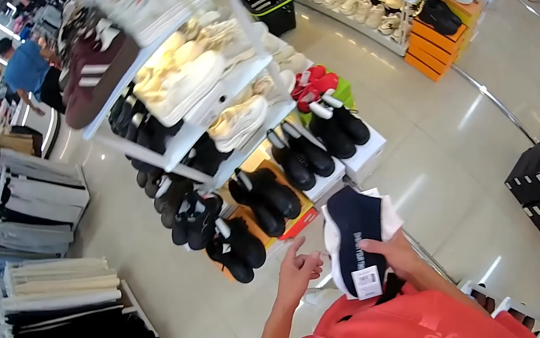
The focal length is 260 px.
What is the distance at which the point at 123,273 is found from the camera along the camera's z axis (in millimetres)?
1833

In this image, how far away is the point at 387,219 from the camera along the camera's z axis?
41.2cm

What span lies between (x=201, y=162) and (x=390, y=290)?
869 mm

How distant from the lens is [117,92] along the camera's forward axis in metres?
0.489

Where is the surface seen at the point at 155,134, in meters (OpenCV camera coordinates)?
(-0.371, -0.114, 0.764)

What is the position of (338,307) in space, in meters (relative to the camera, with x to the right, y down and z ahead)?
(0.144, 0.301, 0.483)

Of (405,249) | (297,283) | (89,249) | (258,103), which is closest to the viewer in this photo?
(405,249)

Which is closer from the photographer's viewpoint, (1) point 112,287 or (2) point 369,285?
(2) point 369,285

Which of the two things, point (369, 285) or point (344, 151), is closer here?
point (369, 285)

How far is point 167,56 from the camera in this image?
67.4 cm

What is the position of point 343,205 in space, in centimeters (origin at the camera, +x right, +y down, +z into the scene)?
(12.6, 6.1, 42.0)

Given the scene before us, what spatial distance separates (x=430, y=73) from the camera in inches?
54.20

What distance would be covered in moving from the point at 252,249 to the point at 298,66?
86.3cm

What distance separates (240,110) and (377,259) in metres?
0.702

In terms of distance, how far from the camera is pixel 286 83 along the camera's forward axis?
1.057 metres

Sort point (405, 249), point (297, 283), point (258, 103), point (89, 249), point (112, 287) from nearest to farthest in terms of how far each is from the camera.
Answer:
point (405, 249) < point (297, 283) < point (258, 103) < point (112, 287) < point (89, 249)

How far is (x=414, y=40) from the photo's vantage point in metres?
1.253

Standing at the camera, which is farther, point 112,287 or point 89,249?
point 89,249

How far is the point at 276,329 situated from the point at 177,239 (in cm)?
74.6

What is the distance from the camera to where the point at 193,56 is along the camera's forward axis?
71.5cm

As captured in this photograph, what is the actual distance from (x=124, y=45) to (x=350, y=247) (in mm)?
636

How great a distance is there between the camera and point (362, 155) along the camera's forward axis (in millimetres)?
1042

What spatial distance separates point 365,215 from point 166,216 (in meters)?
0.937
